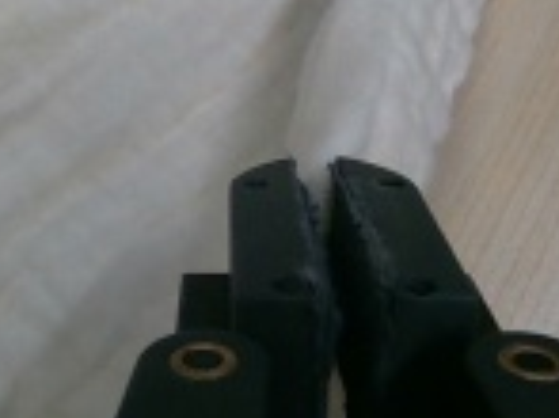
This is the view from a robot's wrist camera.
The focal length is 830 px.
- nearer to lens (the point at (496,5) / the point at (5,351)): The point at (5,351)
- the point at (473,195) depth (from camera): 5.9 inches
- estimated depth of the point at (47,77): 5.8 inches
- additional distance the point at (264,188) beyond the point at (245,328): 0.9 inches
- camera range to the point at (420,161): 5.4 inches
